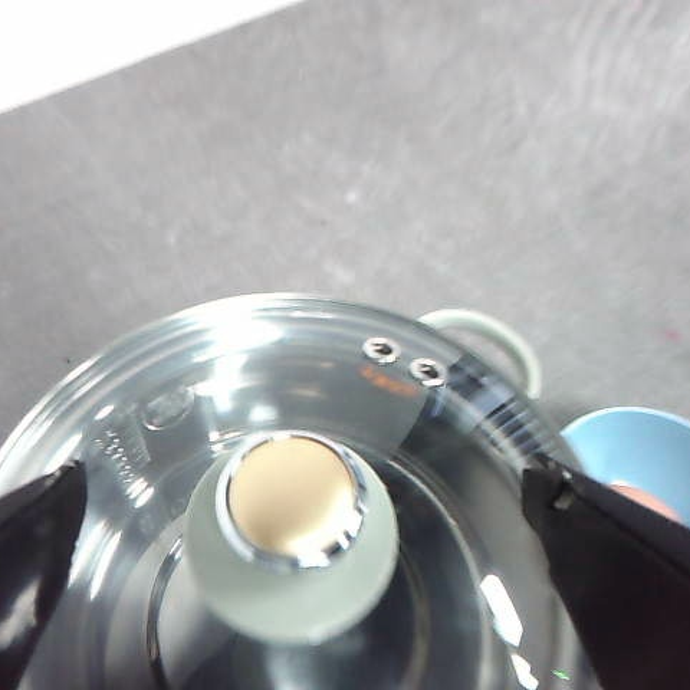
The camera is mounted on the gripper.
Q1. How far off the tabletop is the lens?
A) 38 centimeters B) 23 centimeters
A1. A

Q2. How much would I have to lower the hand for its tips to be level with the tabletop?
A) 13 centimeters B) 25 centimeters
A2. B

